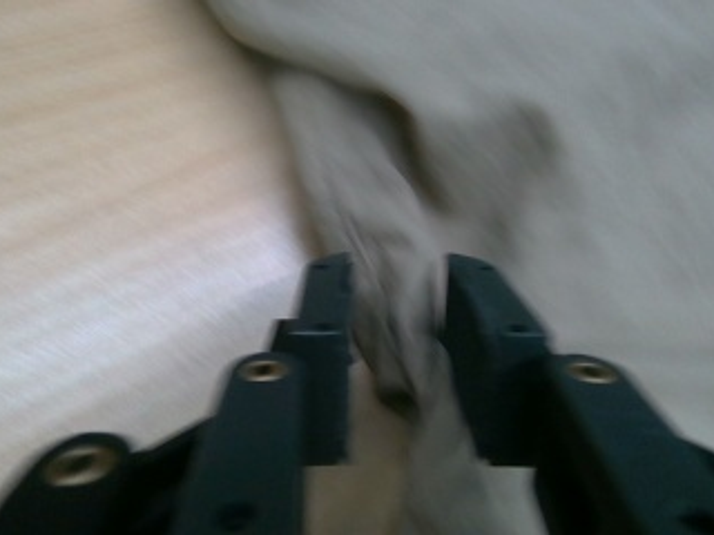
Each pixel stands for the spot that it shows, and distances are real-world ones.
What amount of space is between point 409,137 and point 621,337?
72 millimetres

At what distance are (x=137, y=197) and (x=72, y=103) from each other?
0.115ft

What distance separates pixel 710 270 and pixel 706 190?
3.5 cm

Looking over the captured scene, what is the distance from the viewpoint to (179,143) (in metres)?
0.130

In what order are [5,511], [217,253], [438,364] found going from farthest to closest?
[217,253] → [438,364] → [5,511]

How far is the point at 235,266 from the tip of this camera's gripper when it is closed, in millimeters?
40

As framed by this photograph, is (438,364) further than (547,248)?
No

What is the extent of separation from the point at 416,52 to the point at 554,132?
4.7 centimetres

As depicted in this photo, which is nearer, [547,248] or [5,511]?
[5,511]

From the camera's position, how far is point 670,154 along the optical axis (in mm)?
161

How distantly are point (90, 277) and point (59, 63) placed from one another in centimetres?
6.8

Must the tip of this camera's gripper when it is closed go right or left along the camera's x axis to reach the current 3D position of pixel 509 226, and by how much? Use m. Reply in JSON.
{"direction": "right", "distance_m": 0.030}

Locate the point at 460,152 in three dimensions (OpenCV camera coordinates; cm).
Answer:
(2.7, -3.0, 12.7)

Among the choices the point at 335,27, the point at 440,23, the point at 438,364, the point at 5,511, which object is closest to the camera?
the point at 5,511

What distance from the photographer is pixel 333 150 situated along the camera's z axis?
0.401ft

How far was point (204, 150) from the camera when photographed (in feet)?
0.430

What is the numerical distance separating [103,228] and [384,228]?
0.068 metres

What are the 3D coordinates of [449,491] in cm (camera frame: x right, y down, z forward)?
(1.7, 4.1, 8.8)

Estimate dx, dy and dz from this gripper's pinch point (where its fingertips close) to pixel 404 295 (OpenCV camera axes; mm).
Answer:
(1, -1, -11)

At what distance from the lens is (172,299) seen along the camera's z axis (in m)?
0.112

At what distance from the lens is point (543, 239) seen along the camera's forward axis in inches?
4.85

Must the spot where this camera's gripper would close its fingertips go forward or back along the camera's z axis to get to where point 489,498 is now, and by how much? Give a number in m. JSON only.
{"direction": "back", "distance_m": 0.025}

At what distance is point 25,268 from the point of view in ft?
0.356

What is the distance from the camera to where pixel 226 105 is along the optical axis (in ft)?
0.455

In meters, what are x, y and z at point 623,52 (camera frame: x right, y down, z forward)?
(0.095, -0.077, 0.173)

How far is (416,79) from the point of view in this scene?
0.136 m

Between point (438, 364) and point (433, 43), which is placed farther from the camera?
point (433, 43)
